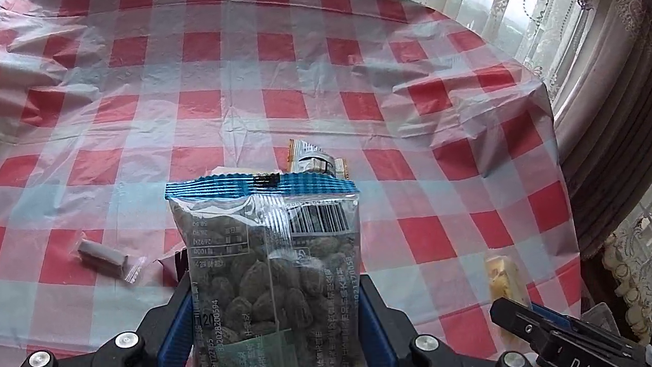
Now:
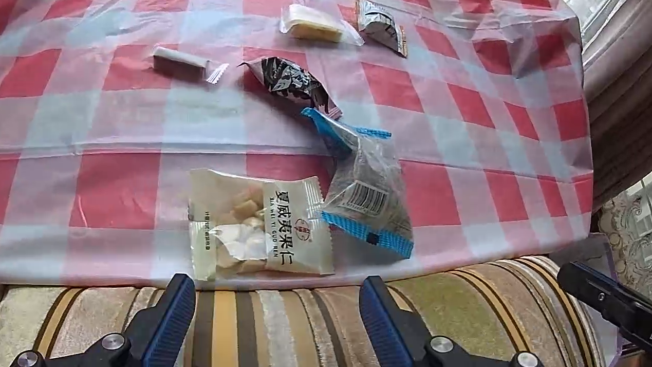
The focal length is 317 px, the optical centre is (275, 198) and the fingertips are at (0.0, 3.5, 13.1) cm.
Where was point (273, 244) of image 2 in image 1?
out of view
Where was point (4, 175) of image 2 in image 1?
out of view
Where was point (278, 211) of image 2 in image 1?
out of view
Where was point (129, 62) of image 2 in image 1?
[60, 251]
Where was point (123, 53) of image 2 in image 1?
[56, 240]
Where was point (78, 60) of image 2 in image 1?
[19, 244]
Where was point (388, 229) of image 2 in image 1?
out of view
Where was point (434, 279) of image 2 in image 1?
out of view
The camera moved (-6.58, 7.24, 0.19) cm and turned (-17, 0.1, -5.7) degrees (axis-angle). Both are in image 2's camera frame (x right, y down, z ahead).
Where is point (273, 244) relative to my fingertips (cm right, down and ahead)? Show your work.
In image 1: out of view, so can't triangulate
Depth by eye: about 17.2 cm
Right of the camera = (x - centre x) * depth / focal length = (273 - 275) * 17.2 / 317 = -0.1 cm
Down from the camera = (y - centre y) * depth / focal length = (244 - 198) * 17.2 / 317 = 2.5 cm
From the fingertips = (right, down, depth) - fingertips = (-0.1, 2.5, 17.2) - (0.0, 3.5, 13.1) = (-0.1, -1.0, 4.1) cm
Between the fingers? no
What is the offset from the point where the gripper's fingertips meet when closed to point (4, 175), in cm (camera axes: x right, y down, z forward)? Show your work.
In image 1: out of view, so can't triangulate
Depth by eye: about 16.7 cm
Right of the camera: about -19.7 cm
Down from the camera: about -1.7 cm
From the fingertips = (right, down, depth) - fingertips = (-19.7, -1.7, 16.7) - (0.0, 3.5, 13.1) = (-19.7, -5.2, 3.6) cm
Between the fingers? no
